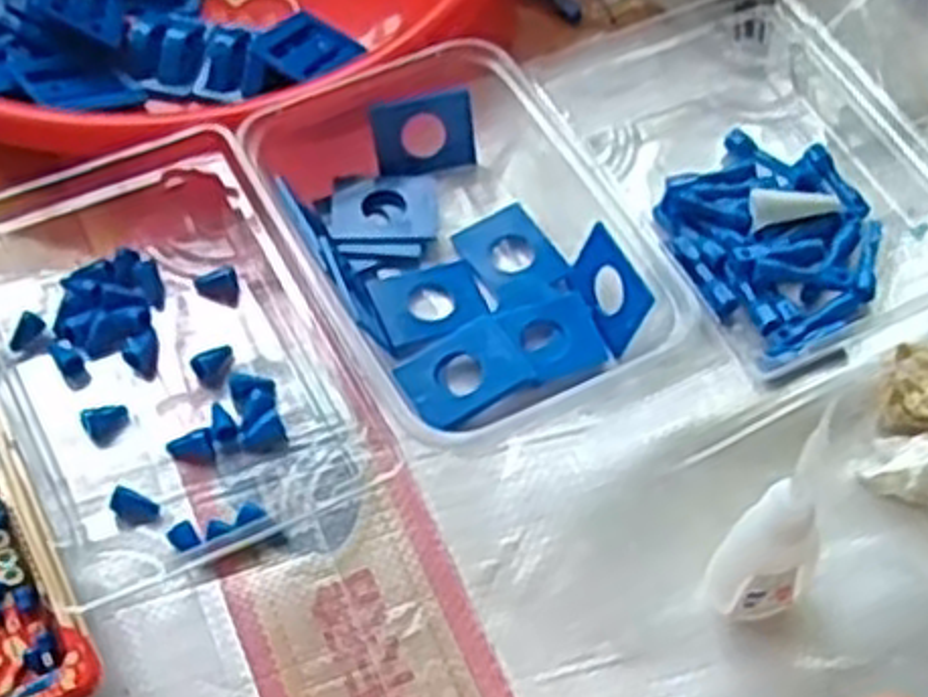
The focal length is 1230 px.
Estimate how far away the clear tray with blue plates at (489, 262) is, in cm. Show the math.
Edges: (355, 77), (566, 396)
True span ≈ 14.3 cm
Apparent span = √((566 - 355)² + (396 - 77)²) = 382 px
Depth = focal length · true span / apparent span = 1230 · 14.3 / 382 = 46.0 cm
